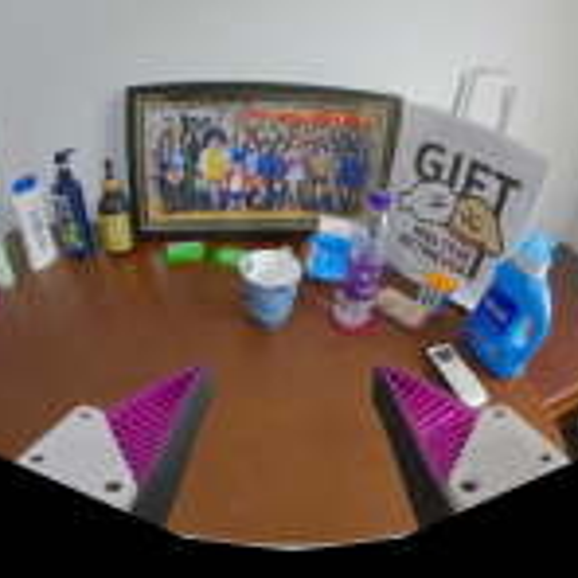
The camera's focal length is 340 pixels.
the brown wooden table @ (x=247, y=392) distance from viewpoint (centimeters) = 46.2
the white remote @ (x=458, y=372) distance from viewpoint (centimeters) = 48.2
the blue detergent bottle @ (x=517, y=302) distance from viewpoint (centimeters) = 43.6
the small light-blue cup @ (x=271, y=287) distance from viewpoint (centimeters) = 47.9
the spot at pixel (x=466, y=322) distance from viewpoint (centimeters) = 57.6
the spot at pixel (x=322, y=513) distance from viewpoint (centimeters) = 32.9
distant one of the spot at pixel (x=275, y=369), the spot at pixel (x=298, y=181) = spot at pixel (x=298, y=181)
the spot at pixel (x=181, y=162) depth value (centimeters) = 66.4
